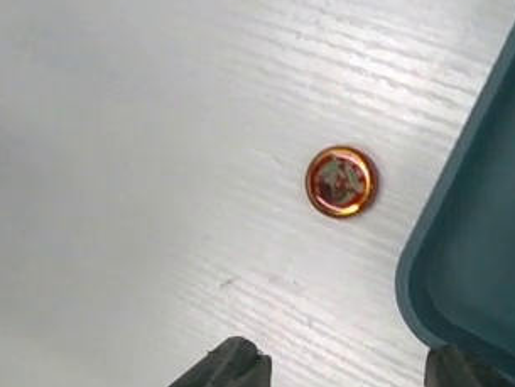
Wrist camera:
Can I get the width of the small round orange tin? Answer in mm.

26

